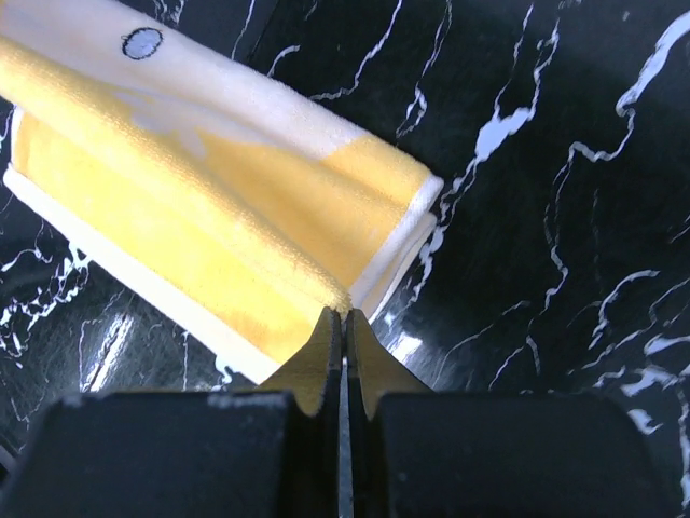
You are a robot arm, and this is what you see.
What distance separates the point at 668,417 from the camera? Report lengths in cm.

Approximately 17.5 cm.

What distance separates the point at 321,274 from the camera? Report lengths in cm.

Approximately 14.3 cm.

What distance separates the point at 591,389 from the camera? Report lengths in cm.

Approximately 18.3 cm.

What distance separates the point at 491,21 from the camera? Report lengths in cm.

Approximately 17.9 cm.

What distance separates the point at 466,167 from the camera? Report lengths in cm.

Approximately 18.9 cm.

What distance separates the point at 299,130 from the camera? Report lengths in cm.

Approximately 18.8 cm.

